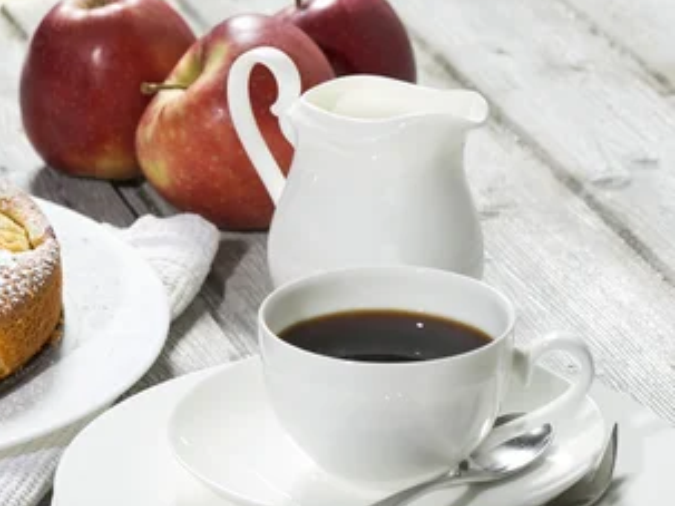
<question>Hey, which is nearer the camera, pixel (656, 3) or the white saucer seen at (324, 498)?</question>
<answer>I'd say the white saucer seen at (324, 498).</answer>
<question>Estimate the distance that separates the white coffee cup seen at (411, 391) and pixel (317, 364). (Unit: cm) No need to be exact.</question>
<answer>Estimated: 3 cm.</answer>
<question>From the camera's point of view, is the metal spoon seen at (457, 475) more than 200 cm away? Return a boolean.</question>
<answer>False</answer>
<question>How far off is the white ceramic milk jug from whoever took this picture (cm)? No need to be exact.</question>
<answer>It's 121 cm away.</answer>
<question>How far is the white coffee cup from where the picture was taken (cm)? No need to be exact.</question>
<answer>101 cm from the camera.</answer>
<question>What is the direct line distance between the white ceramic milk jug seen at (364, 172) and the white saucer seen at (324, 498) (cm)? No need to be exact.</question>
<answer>They're about 22 cm apart.</answer>
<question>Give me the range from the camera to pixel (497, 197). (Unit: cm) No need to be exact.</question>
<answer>The camera is 141 cm from pixel (497, 197).</answer>
